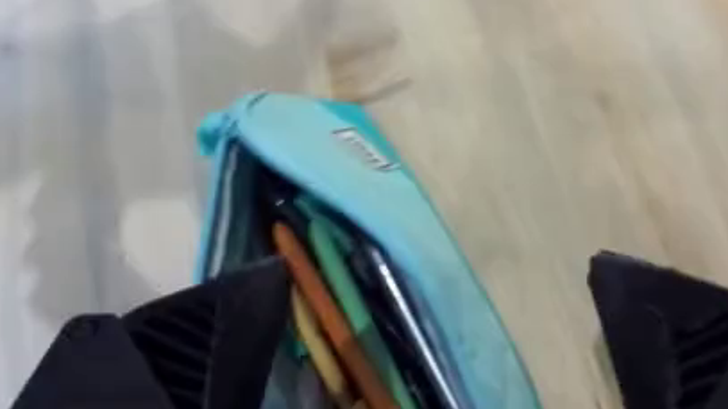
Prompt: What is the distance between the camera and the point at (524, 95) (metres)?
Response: approx. 0.364 m

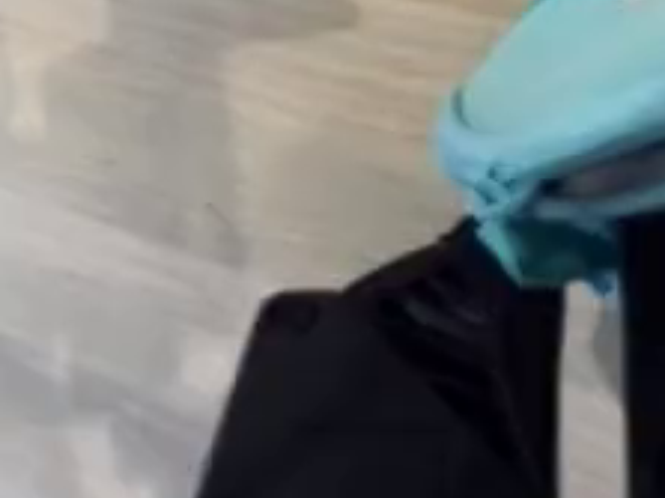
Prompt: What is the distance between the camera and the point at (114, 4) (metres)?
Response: approx. 0.341 m

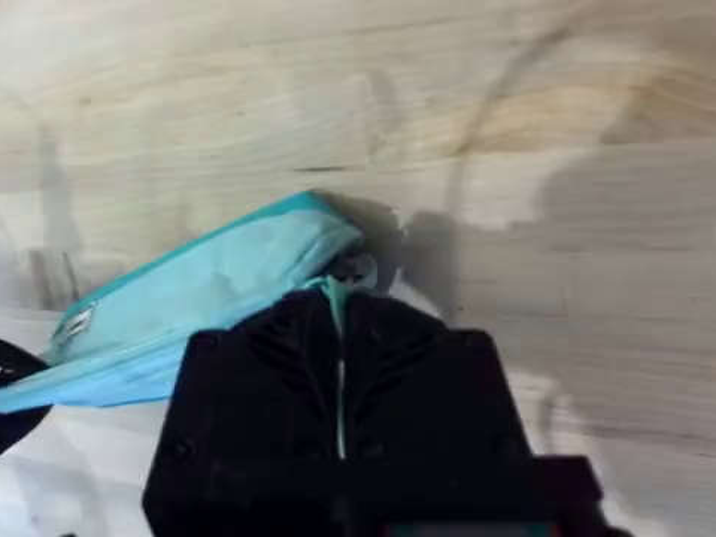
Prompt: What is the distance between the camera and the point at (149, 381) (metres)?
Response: approx. 0.256 m

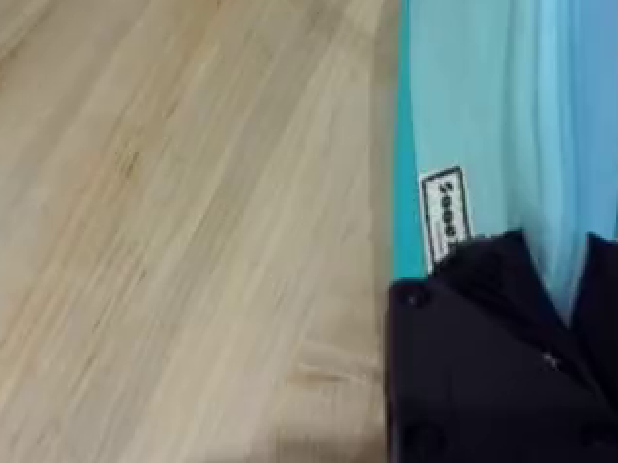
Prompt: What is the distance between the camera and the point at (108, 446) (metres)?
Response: approx. 0.271 m

